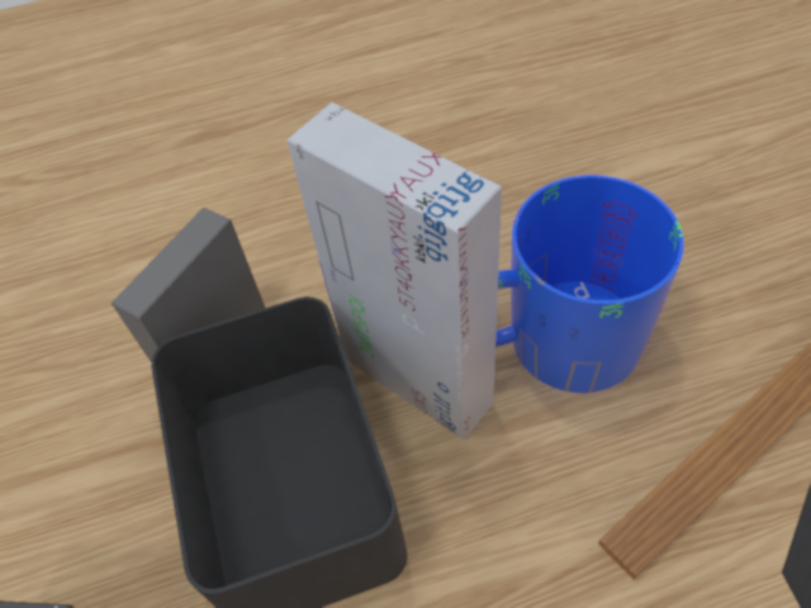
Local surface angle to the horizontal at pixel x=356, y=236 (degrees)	90°
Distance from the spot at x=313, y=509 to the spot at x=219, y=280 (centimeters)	14 cm
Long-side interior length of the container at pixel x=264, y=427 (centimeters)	14 cm
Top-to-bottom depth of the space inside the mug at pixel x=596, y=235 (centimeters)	9 cm
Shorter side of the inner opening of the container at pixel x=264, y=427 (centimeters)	10 cm
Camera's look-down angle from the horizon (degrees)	54°
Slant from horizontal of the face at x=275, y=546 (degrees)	0°
